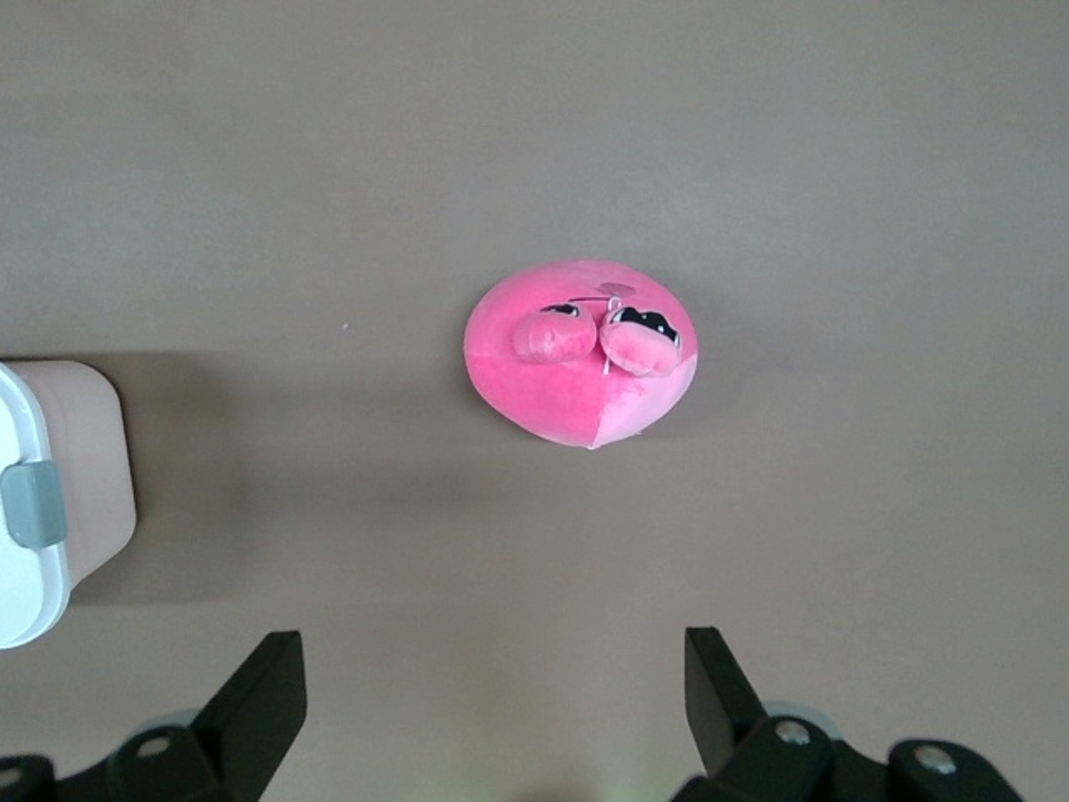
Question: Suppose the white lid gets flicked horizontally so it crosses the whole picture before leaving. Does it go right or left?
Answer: right

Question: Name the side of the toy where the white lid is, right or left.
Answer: left

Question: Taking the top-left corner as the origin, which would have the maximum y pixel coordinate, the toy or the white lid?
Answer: the white lid

